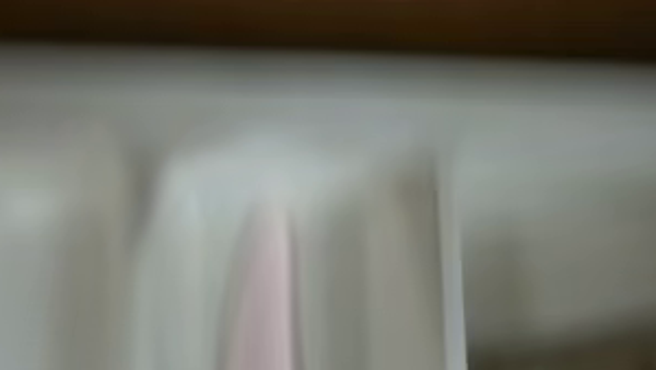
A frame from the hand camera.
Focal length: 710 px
How far is the spot at pixel (469,204) from where the picture was taken? I need it in cm. Return JSON. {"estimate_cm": 20.6}
How far into the scene is the spot at pixel (204,145), counting from the camera? I need it in cm. Return JSON. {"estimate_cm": 19.4}
depth of the spot at pixel (125,279)
I need it in cm. Return JSON. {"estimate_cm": 22.2}
I want to know how far the spot at pixel (103,103) is from the camera. I need it in cm. Return JSON. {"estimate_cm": 19.2}
Estimate depth: the spot at pixel (477,246). I need it in cm. Return JSON. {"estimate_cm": 24.2}
Please report the distance between the lens and the spot at pixel (576,149). I need it in cm. Return JSON. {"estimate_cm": 20.6}
